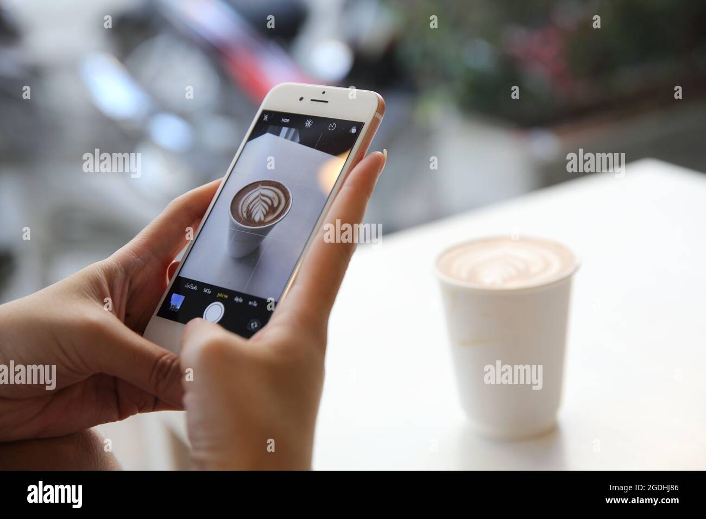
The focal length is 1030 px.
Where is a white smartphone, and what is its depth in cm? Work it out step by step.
Position in the image: (268, 209)
Edges: (174, 349), (346, 89)
Span in pixels = √((346 - 174)² + (349 - 89)²) = 312 px
Physical span ≈ 12.3 cm
Depth = focal length × physical span / span in pixels = 1030 × 12.3 / 312 = 40.6 cm
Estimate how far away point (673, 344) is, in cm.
46.2
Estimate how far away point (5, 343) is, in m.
0.375
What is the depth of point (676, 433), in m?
0.408
